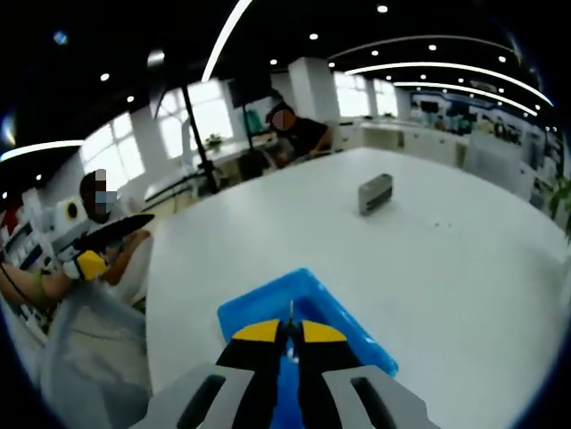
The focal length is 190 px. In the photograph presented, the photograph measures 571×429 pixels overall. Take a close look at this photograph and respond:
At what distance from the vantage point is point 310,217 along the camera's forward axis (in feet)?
1.445

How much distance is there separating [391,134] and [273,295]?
3701mm

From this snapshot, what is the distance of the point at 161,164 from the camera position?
10.581 ft

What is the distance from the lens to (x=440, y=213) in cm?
35.2

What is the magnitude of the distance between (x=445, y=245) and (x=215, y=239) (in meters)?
0.508

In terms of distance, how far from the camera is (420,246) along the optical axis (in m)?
0.286

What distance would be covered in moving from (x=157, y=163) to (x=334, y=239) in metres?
4.266

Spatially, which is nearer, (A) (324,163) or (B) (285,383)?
(B) (285,383)

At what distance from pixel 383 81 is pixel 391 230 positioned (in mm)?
6866

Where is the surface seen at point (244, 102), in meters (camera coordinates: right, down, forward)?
(-0.404, -1.199, 1.465)

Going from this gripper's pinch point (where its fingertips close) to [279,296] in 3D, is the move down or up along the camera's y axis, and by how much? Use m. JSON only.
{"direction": "down", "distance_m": 0.024}

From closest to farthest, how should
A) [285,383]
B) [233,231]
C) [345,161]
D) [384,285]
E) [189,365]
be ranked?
1. [285,383]
2. [189,365]
3. [384,285]
4. [233,231]
5. [345,161]

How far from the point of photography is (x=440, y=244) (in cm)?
27.5

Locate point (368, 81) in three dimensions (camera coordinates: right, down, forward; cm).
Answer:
(250.6, -460.3, 417.1)

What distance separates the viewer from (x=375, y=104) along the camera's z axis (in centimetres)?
460.0

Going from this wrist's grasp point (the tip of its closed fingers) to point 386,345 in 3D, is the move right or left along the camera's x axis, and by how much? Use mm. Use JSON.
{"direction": "right", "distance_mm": 112}

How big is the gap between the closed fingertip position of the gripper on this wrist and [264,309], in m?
0.118

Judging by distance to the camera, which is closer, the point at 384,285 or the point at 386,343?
the point at 386,343

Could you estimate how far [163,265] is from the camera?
381 millimetres

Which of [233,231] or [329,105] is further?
[329,105]

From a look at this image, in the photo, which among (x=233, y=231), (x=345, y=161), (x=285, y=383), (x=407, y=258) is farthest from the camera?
(x=345, y=161)

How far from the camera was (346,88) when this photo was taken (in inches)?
160.16

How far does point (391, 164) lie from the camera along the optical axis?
68.7 centimetres

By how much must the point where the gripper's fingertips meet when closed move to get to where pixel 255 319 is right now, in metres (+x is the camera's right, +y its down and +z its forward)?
(-0.047, 0.059, 0.105)

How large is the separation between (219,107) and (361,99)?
406.5cm

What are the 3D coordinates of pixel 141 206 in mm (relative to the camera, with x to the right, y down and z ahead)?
(-3309, -509, 3330)

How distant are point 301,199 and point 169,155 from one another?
401.4 cm
